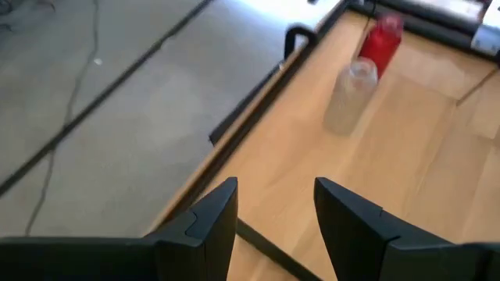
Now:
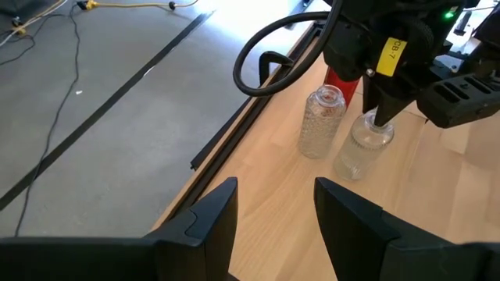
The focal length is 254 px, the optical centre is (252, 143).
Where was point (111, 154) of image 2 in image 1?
[129, 124]
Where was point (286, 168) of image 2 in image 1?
[310, 144]
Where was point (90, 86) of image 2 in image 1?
[109, 56]
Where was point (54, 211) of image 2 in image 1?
[77, 176]
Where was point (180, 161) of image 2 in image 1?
[198, 134]
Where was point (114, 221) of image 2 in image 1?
[132, 188]
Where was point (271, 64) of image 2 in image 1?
[297, 37]
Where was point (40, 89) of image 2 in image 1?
[61, 57]
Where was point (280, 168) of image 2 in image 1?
[303, 143]
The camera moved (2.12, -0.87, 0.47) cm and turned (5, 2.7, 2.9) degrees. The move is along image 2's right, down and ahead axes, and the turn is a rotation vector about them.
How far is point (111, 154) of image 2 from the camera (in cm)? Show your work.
Same point in image 1: (129, 124)
Lens distortion: small
Corrected for the turn = (129, 124) rotated by (-5, -2.7, -2.9) degrees = (114, 153)
Disparity in x = 114 - 111 = 3 px, too small to triangulate
Depth by eye ≈ 148.8 cm
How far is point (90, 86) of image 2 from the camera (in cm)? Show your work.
Same point in image 1: (109, 56)
Lens distortion: small
Corrected for the turn = (109, 56) rotated by (-5, -2.7, -2.9) degrees = (93, 86)
Disparity in x = 93 - 90 = 3 px, too small to triangulate
Depth by eye ≈ 180.1 cm
